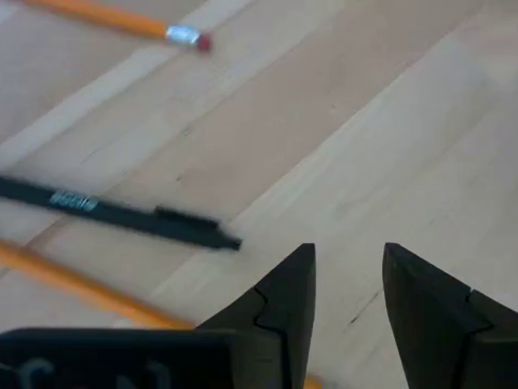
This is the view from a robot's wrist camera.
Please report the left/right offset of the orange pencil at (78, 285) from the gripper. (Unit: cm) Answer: 10.7cm to the left
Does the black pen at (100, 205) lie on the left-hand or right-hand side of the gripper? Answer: left
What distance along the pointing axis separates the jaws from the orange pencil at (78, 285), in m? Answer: 0.028m
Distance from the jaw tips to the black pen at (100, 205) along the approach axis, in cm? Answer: 4.2cm
